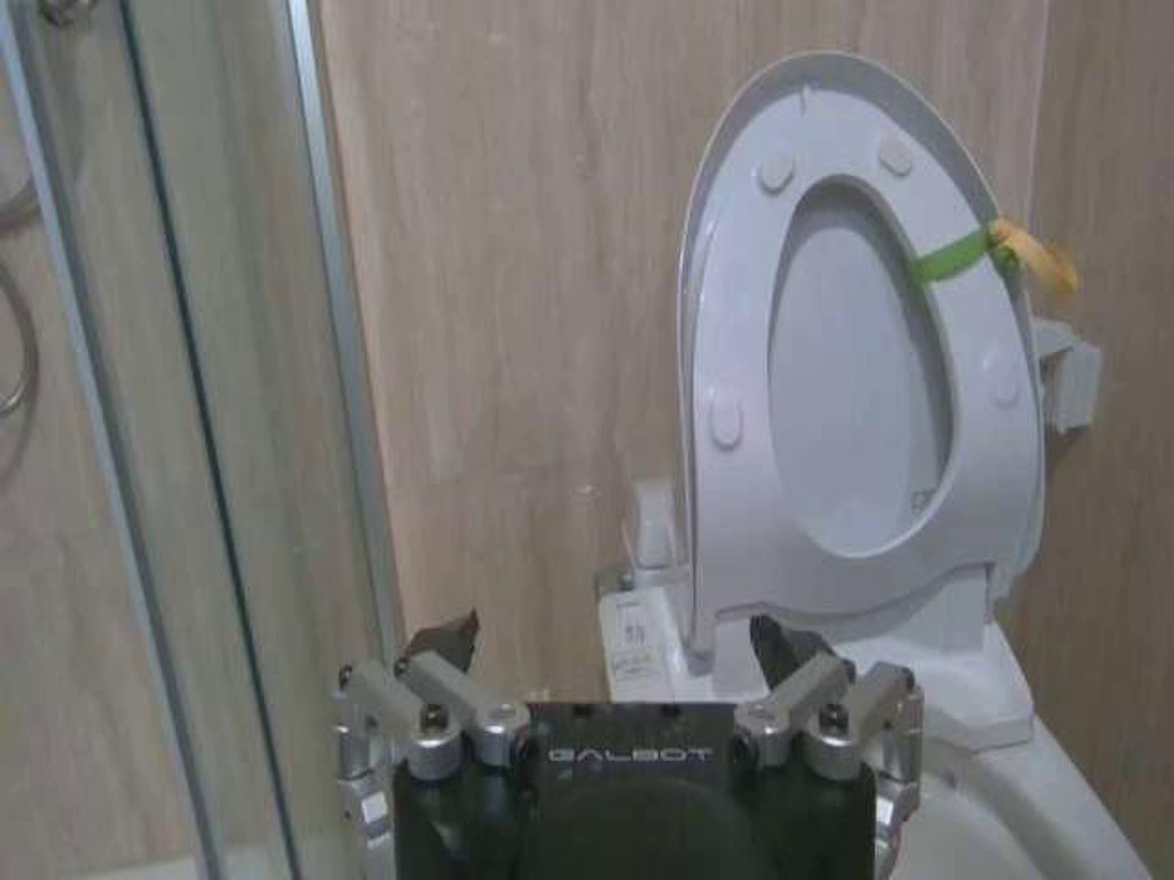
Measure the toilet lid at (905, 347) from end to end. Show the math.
Real size ≈ 37.3 cm
Edge pixels: (680, 355), (1032, 344)
Size in the image = √((1032 - 680)² + (355 - 344)²) = 352 px
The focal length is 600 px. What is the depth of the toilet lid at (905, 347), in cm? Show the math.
Depth = focal length × real size / size in the image = 600 × 37.3 / 352 = 63.6 cm
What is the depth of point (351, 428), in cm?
88.0
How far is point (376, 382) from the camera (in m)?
0.921
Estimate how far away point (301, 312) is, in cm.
76.9
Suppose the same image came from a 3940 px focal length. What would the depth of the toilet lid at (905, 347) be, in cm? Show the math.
Depth = focal length × real size / size in the image = 3940 × 37.3 / 352 = 417.5 cm
